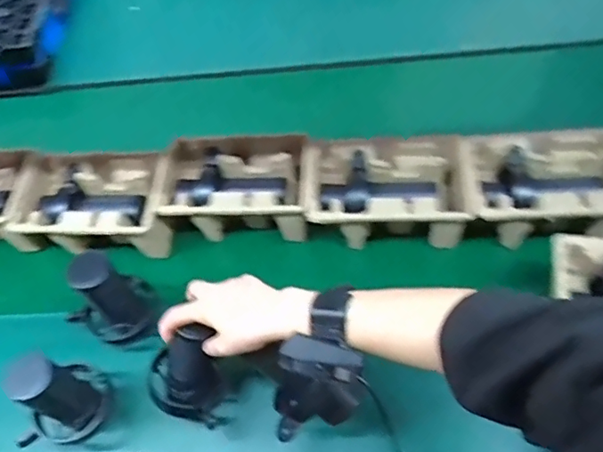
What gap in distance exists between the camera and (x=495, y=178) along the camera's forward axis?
810 mm

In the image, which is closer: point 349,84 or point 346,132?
point 349,84

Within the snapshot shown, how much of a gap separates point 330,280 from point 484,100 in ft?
3.230

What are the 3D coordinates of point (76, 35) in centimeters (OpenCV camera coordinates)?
(-61.1, -51.8, 145.3)

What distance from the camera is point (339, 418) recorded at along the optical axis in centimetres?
60.9

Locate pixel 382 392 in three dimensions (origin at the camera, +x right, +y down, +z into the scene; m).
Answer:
(0.100, 0.205, 0.662)

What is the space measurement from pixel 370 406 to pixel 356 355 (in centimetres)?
22.2

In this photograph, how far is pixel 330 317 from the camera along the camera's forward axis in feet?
1.594

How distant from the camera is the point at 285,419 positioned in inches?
23.28

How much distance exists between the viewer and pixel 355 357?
0.462 m

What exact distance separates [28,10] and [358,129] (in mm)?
1095

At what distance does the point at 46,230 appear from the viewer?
2.584ft

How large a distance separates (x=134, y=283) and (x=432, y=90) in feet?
3.756

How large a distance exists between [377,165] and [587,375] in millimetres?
529

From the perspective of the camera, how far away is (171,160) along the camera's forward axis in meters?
0.841

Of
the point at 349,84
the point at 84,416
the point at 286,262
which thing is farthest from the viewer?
the point at 349,84

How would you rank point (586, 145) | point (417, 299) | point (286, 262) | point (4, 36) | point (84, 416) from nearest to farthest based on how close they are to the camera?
point (417, 299) < point (84, 416) < point (586, 145) < point (286, 262) < point (4, 36)

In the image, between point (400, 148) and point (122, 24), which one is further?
point (122, 24)

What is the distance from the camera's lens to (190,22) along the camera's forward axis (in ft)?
4.625

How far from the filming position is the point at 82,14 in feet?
4.663

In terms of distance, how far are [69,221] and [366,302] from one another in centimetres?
50.4

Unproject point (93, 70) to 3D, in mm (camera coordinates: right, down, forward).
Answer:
(-588, -438, 1511)

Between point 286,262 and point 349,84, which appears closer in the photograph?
point 286,262
